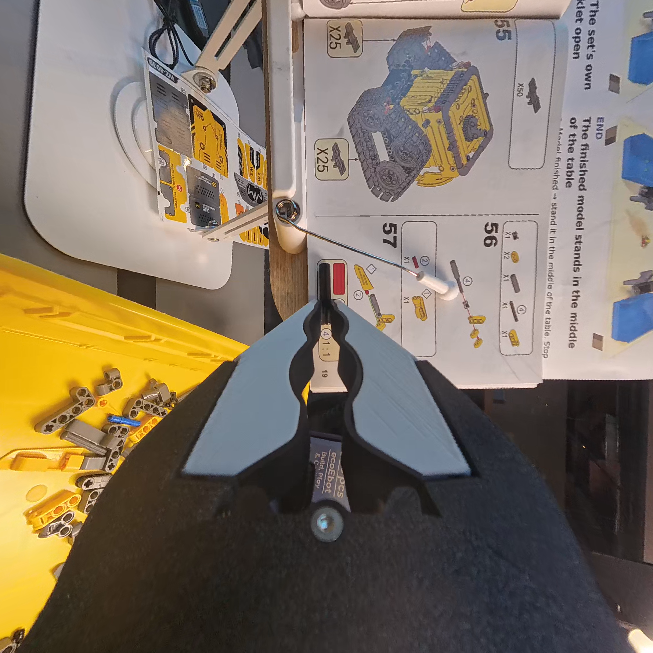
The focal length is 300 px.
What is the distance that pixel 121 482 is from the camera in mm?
61

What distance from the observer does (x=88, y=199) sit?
0.685 feet

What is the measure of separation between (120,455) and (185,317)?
4.88 inches

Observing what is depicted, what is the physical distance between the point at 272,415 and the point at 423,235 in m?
0.122

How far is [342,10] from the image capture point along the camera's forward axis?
14.2 centimetres

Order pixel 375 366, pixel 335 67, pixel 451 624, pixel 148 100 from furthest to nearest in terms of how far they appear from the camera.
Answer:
1. pixel 148 100
2. pixel 335 67
3. pixel 375 366
4. pixel 451 624

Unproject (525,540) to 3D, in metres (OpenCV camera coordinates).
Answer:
(0.036, 0.038, 0.052)

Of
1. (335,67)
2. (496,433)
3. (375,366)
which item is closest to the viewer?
(496,433)

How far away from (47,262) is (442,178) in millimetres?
242

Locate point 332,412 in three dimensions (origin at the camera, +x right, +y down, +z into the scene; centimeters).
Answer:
(0.8, 10.3, 34.9)

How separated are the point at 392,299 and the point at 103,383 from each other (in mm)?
212

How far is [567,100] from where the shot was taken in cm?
15.1

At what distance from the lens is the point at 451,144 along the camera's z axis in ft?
0.490

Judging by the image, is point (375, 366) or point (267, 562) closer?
point (267, 562)

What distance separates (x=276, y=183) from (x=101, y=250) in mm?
159

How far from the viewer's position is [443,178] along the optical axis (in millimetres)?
151

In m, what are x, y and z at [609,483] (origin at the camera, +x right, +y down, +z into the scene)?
(3.186, 1.765, 3.252)

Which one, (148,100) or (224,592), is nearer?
(224,592)

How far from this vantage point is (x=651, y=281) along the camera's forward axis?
158 mm

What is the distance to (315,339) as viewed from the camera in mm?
128

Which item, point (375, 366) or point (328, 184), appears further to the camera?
point (328, 184)

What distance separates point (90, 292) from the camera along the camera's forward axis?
0.399 feet

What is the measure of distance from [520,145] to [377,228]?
83 mm
